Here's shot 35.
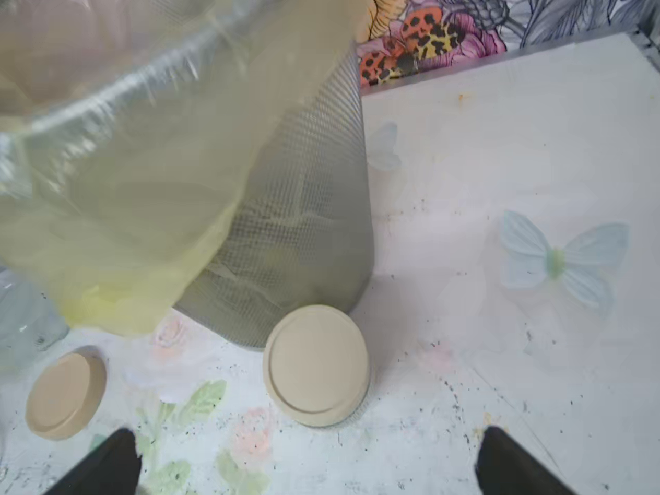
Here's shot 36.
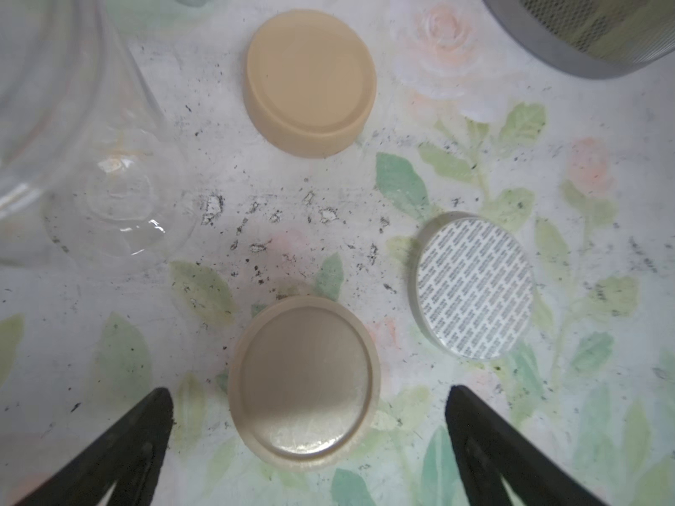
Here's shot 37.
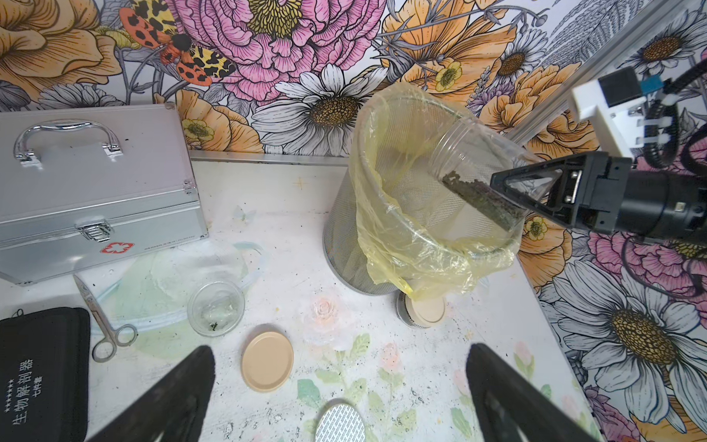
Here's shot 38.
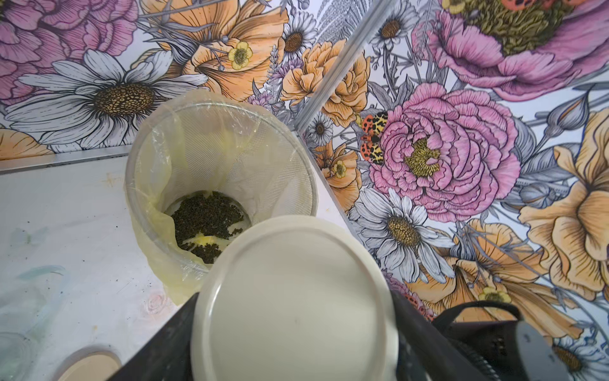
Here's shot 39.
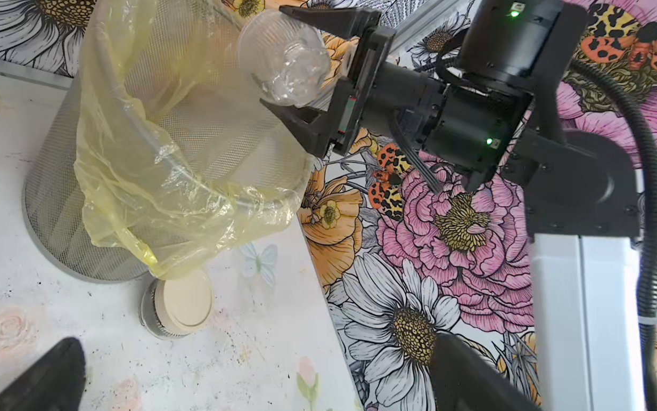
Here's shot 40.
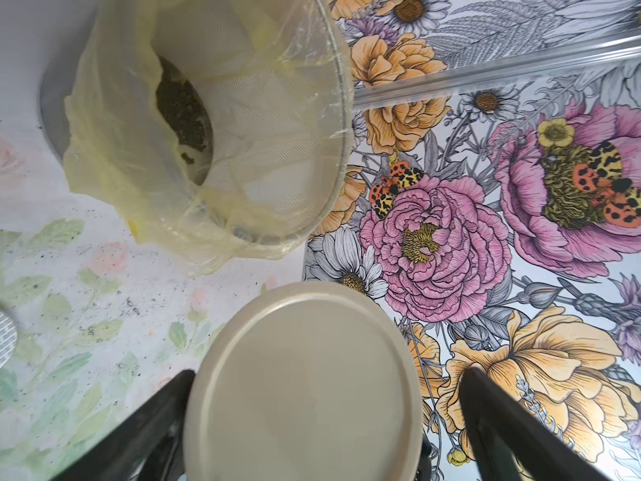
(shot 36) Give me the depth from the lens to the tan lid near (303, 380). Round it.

14 cm

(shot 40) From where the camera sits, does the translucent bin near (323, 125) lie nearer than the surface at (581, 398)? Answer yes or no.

yes

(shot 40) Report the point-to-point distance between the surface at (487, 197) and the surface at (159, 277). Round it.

67 cm

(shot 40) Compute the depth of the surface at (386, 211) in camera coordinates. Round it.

73 cm

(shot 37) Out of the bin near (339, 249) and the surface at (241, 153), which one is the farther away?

the surface at (241, 153)

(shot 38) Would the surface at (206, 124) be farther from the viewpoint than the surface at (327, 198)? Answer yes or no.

no

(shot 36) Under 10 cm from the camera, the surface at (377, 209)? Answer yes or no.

no

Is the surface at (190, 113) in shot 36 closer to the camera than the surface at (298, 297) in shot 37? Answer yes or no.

yes

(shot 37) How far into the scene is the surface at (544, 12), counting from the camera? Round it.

49 cm

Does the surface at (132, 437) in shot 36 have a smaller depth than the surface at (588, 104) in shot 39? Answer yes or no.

yes

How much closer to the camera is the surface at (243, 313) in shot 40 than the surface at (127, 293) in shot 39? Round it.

36 cm

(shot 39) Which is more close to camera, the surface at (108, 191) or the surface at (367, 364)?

the surface at (108, 191)

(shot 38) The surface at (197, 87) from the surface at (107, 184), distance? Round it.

28 cm

